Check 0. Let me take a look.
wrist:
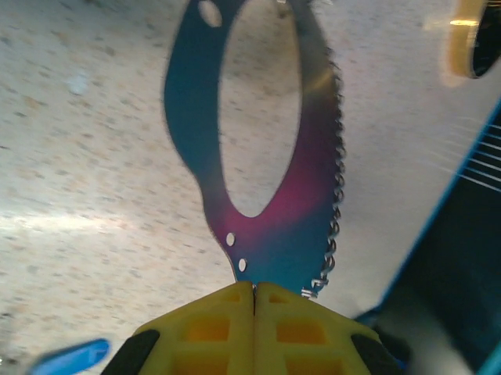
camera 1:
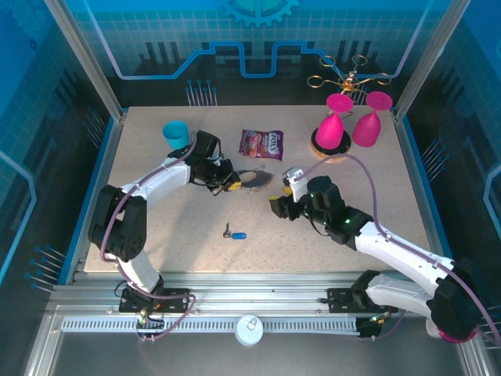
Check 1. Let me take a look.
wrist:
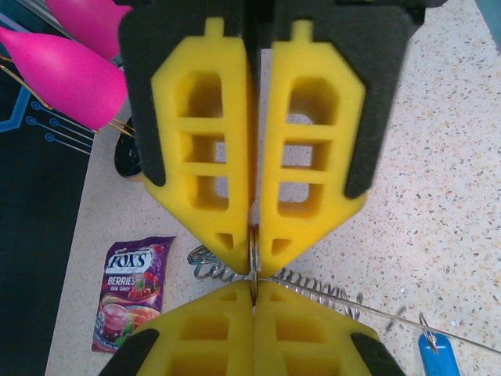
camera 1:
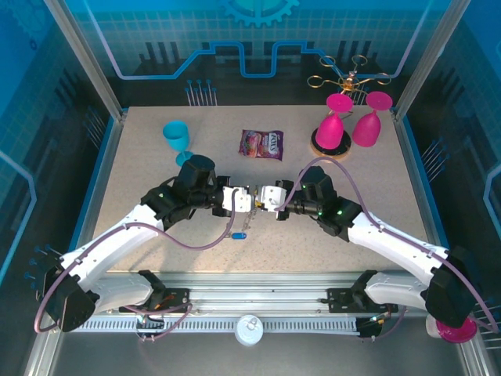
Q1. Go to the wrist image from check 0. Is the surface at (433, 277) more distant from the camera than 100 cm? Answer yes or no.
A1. no

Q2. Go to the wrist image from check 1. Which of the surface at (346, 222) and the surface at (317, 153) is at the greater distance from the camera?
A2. surface at (346, 222)

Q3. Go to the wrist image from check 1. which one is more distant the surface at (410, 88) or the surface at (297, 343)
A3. surface at (410, 88)

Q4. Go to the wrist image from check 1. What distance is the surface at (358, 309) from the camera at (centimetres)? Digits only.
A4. 27.6

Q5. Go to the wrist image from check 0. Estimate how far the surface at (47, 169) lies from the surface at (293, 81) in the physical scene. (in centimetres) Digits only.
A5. 15.1

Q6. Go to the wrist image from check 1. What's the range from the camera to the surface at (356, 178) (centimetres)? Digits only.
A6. 6.8

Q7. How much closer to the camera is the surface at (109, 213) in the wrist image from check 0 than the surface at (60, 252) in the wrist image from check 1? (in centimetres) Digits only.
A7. 41.2

